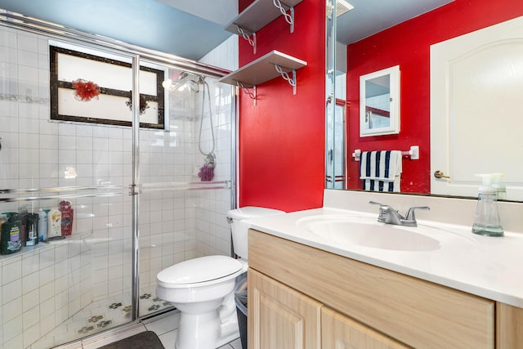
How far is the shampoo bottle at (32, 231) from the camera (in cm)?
153.1
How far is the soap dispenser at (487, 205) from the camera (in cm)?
76.4
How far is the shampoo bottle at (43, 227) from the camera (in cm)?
157.5
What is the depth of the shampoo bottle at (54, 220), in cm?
162.1
